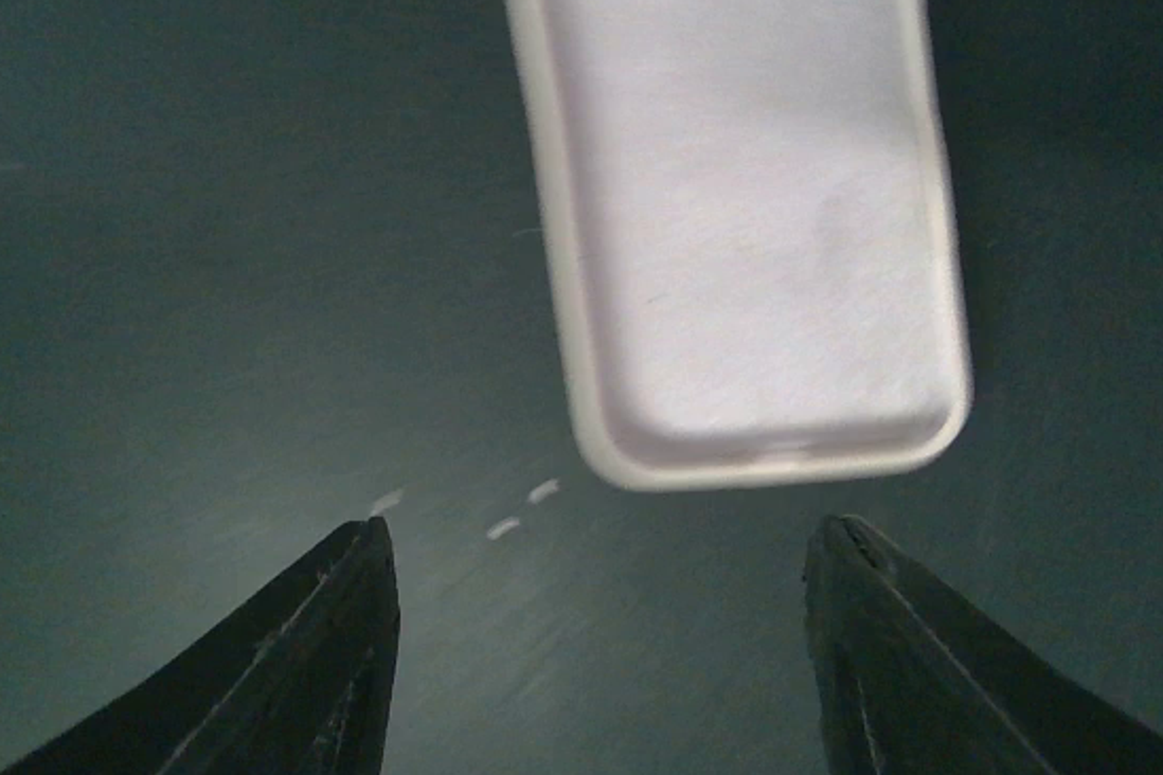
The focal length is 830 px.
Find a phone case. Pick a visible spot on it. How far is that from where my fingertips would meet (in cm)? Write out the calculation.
Where the fingertips would meet: at (602, 562), depth ≈ 9.6 cm
Phone case: at (721, 37), depth ≈ 16.8 cm
Ahead = object depth − fingertip depth = 16.8 − 9.6 = 7.2 cm
Right of the fingertips ≈ 2.6 cm
Down from the fingertips ≈ -8.1 cm
Total distance = √(ahead² + right² + down²) = √(7.2² + 2.6² + (-8.1)²) = 11.1 cm
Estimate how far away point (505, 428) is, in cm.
18.9
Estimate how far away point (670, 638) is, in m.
0.185
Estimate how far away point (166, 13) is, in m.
0.199
